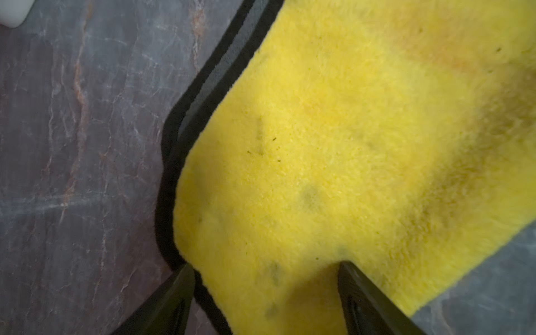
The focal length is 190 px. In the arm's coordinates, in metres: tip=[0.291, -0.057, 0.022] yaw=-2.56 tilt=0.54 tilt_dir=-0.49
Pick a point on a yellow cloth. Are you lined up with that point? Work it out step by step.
Yellow cloth: pixel (361, 155)
Going straight down, the gripper lands at: (268, 268)
Offset right in the picture: about 0.045 m
Offset up in the picture: about 0.054 m
Picture right, in the arm's axes = (cos(yaw), sin(yaw)) = (cos(-2.56), sin(-2.56)) = (-0.836, -0.549)
Picture up, in the arm's axes = (-sin(yaw), cos(yaw)) = (0.549, -0.836)
Move = offset right * picture right + offset up * picture up = 0.045 * (-0.836, -0.549) + 0.054 * (0.549, -0.836) = (-0.008, -0.070) m
Target = tip + move = (0.291, -0.057) + (-0.008, -0.070) = (0.283, -0.127) m
Length of the move = sqrt((-0.008)^2 + (-0.070)^2) = 0.070 m
Lined up (within 0.02 m)? 0.070 >= 0.02, so no
